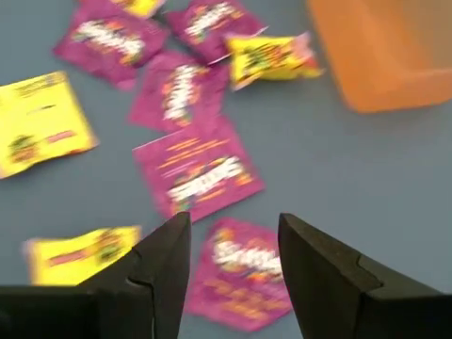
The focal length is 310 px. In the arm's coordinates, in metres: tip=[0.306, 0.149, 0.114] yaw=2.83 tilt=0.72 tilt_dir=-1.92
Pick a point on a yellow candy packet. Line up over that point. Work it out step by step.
Yellow candy packet: pixel (270, 57)
Going straight down, the gripper lands at: (218, 254)
Offset right in the image ≈ 0.044 m
Offset up in the image ≈ 0.162 m
Image right, in the arm's axes = (cos(yaw), sin(yaw)) = (cos(2.83), sin(2.83)) = (-0.952, 0.307)
Image up, in the arm's axes = (-sin(yaw), cos(yaw)) = (-0.307, -0.952)
Move = offset right · image right + offset up · image up = 0.044 · (-0.952, 0.307) + 0.162 · (-0.307, -0.952) = (-0.092, -0.141) m
Target = tip + move = (0.306, 0.149) + (-0.092, -0.141) = (0.214, 0.008) m
Distance to move = √((-0.092)² + (-0.141)²) = 0.168 m
Lined up before the move (within 0.02 m)? 0.168 ≥ 0.02, so no
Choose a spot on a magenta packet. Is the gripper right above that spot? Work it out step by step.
Magenta packet: pixel (200, 173)
Going straight down, the gripper lands at: (218, 254)
Offset right in the image ≈ -0.015 m
Offset up in the image ≈ 0.061 m
Image right, in the arm's axes = (cos(yaw), sin(yaw)) = (cos(2.83), sin(2.83)) = (-0.952, 0.307)
Image up, in the arm's axes = (-sin(yaw), cos(yaw)) = (-0.307, -0.952)
Move = offset right · image right + offset up · image up = -0.015 · (-0.952, 0.307) + 0.061 · (-0.307, -0.952) = (-0.004, -0.063) m
Target = tip + move = (0.306, 0.149) + (-0.004, -0.063) = (0.302, 0.086) m
Distance to move = √((-0.004)² + (-0.063)²) = 0.063 m
Lined up (within 0.02 m)? 0.063 ≥ 0.02, so no
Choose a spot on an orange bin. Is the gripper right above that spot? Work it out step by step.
Orange bin: pixel (415, 50)
Going straight down, the gripper lands at: (218, 254)
Offset right in the image ≈ 0.207 m
Offset up in the image ≈ 0.208 m
Image right, in the arm's axes = (cos(yaw), sin(yaw)) = (cos(2.83), sin(2.83)) = (-0.952, 0.307)
Image up, in the arm's axes = (-sin(yaw), cos(yaw)) = (-0.307, -0.952)
Move = offset right · image right + offset up · image up = 0.207 · (-0.952, 0.307) + 0.208 · (-0.307, -0.952) = (-0.261, -0.134) m
Target = tip + move = (0.306, 0.149) + (-0.261, -0.134) = (0.045, 0.015) m
Distance to move = √((-0.261)² + (-0.134)²) = 0.293 m
Lined up (within 0.02 m)? 0.293 ≥ 0.02, so no
